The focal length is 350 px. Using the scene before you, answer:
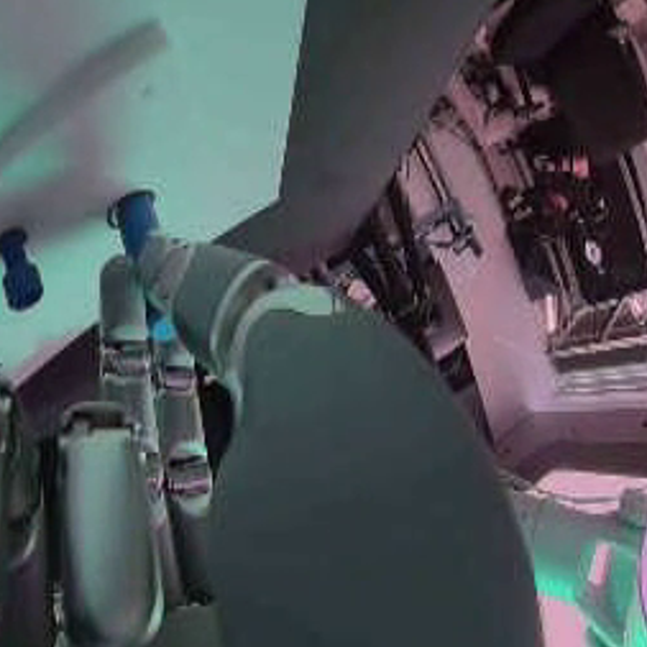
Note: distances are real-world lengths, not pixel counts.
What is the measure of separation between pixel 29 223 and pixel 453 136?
2.959 m

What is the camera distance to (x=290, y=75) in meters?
0.135

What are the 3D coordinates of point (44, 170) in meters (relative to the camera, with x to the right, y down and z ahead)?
(-0.079, -0.041, 0.078)

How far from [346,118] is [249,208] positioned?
3.07 inches

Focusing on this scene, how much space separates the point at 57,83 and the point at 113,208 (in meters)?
0.060

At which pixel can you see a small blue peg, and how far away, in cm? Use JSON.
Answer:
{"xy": [134, 218], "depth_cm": 11.7}

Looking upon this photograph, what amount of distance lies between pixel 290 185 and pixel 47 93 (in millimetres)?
189

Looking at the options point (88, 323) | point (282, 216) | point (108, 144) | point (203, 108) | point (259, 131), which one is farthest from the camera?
point (282, 216)

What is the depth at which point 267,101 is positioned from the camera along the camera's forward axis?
0.459 ft

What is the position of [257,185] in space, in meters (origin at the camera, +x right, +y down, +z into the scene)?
(-0.038, -0.068, 0.204)

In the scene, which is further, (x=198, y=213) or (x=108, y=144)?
(x=198, y=213)

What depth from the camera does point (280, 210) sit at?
275mm

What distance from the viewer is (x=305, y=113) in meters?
0.171

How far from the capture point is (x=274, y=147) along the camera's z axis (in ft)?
0.592

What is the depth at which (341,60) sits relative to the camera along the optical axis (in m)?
0.149

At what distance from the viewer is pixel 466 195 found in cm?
264.2

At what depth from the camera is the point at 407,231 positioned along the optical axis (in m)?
0.598

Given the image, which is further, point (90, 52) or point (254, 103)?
point (254, 103)
